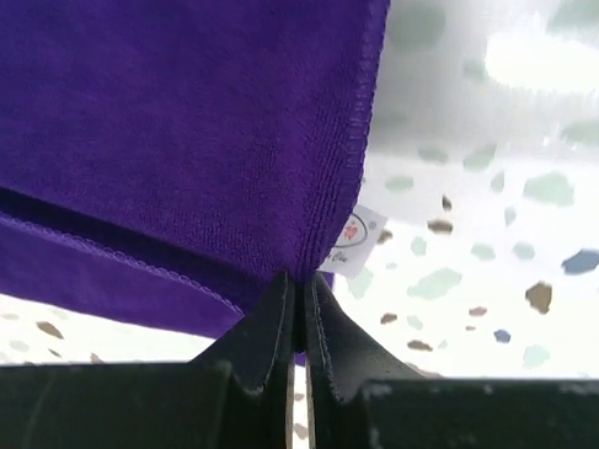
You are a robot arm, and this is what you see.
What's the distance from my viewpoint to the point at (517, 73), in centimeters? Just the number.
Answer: 16.1
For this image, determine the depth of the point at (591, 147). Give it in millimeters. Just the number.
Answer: 170
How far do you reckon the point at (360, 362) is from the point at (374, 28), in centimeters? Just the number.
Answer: 10.7
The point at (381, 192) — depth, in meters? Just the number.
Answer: 0.203
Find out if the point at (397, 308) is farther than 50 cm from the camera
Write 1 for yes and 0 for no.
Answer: 0
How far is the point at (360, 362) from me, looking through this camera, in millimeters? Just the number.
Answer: 79
